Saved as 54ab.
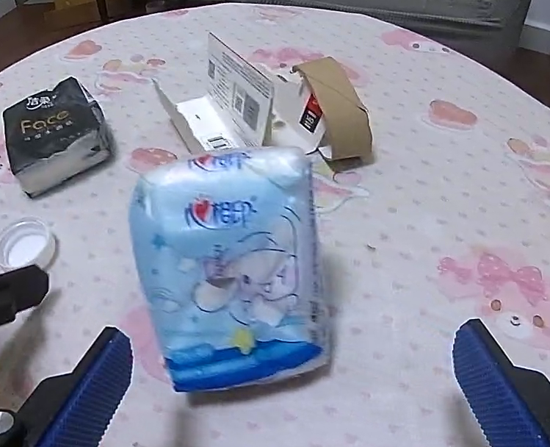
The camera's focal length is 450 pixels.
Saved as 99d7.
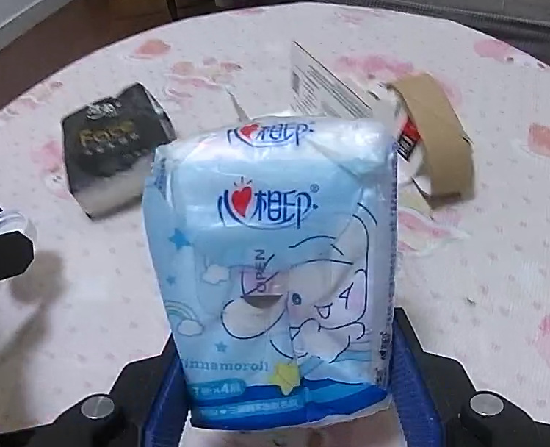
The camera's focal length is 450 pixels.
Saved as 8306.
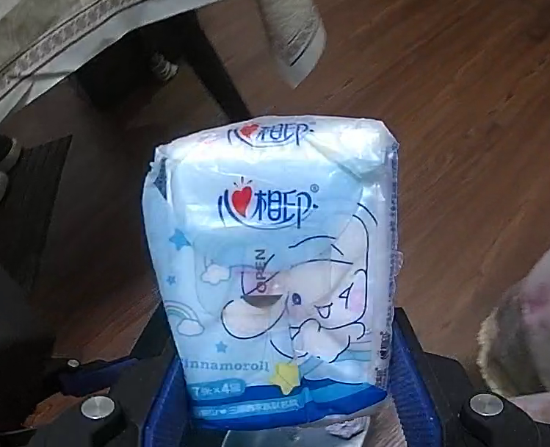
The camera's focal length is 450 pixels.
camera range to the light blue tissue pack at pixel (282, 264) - 95 mm.
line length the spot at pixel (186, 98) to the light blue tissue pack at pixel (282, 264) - 1036 mm.
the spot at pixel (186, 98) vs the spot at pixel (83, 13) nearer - The spot at pixel (83, 13).
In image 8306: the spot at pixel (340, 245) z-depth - 95 mm.
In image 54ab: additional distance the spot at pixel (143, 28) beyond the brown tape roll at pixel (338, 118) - 135 mm.
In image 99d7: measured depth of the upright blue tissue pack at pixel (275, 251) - 95 mm.
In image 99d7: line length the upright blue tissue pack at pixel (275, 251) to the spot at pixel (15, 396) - 136 mm.
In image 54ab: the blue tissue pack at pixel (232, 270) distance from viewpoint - 135 mm.
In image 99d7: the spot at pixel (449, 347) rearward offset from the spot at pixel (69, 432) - 79 mm.
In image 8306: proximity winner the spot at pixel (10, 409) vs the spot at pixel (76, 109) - The spot at pixel (10, 409).
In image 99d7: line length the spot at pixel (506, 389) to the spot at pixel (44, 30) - 2260 mm.
